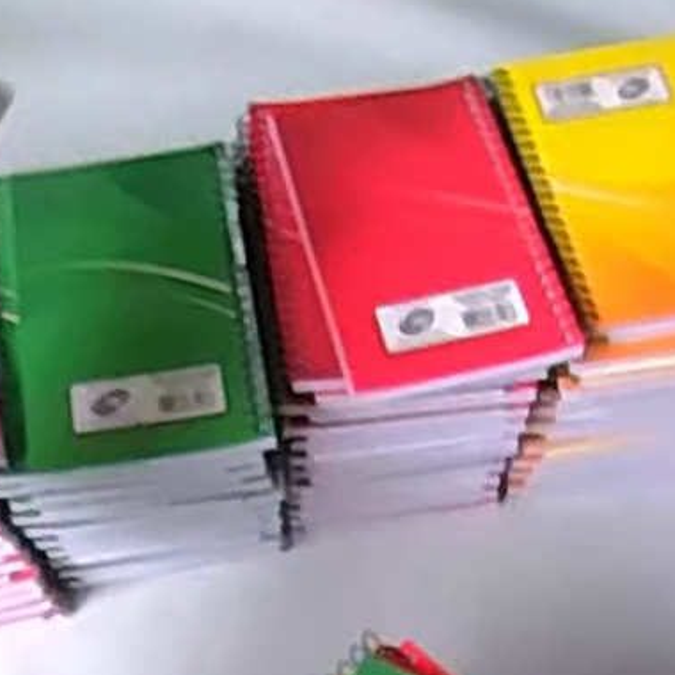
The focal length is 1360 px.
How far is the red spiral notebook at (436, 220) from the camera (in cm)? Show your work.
Edge pixels: (389, 90), (440, 390)
Actual span ≈ 10.9 cm
Span in the image = √((440 - 389)² + (390 - 90)²) = 304 px
Distance = focal length × actual span / span in the image = 1360 × 10.9 / 304 = 48.8 cm
